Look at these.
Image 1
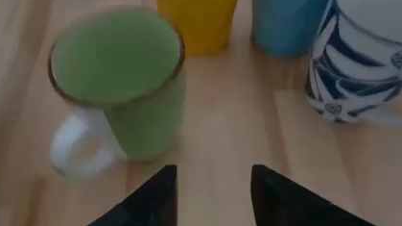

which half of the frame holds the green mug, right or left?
left
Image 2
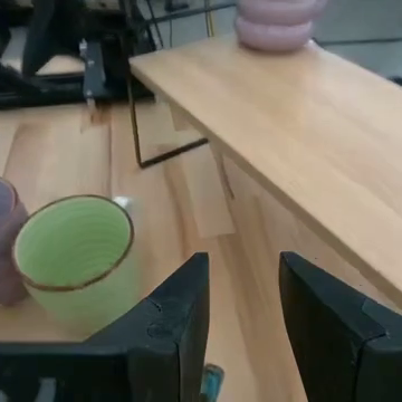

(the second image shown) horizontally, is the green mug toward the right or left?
left
